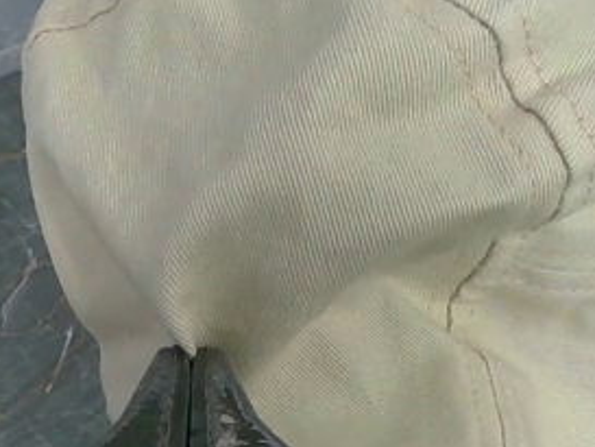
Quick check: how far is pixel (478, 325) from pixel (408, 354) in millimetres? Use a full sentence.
Measured point to point, pixel (478, 325) and pixel (408, 354) are 15 mm apart.
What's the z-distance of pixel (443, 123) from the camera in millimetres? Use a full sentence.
From the look of it, pixel (443, 123) is 133 mm from the camera.
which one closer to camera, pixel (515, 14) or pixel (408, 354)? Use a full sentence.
Looking at pixel (515, 14) and pixel (408, 354), the camera sits closer to pixel (515, 14).
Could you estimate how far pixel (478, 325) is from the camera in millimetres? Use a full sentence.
The depth of pixel (478, 325) is 156 mm.
